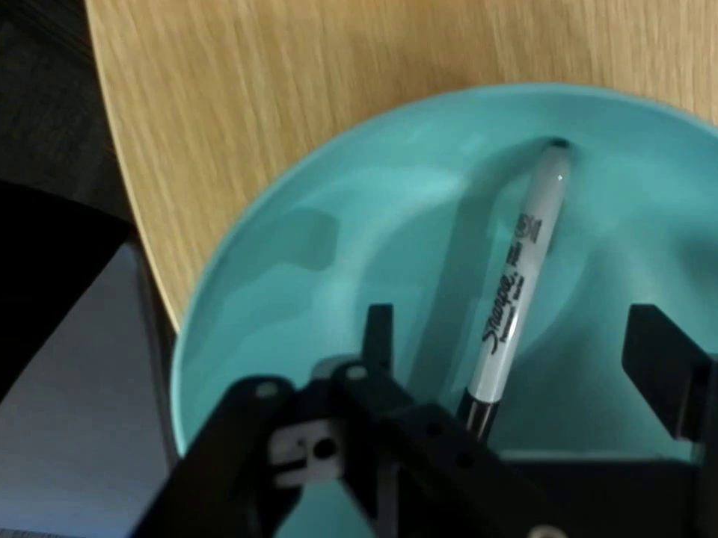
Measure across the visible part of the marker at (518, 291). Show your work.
Physical size ≈ 1.1 cm
Edge pixels: (498, 286), (533, 296)
Apparent size = sqrt((533 - 498)^2 + (296 - 286)^2) = 36 px
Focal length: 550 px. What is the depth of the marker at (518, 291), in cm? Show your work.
Depth = focal length * physical size / apparent size = 550 * 1.1 / 36 = 16.8 cm
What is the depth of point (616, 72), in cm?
17.5
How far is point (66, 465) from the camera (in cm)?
50.4
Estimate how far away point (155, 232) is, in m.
0.189
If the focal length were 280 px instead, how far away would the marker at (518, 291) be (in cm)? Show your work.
Depth = focal length * physical size / apparent size = 280 * 1.1 / 36 = 8.6 cm
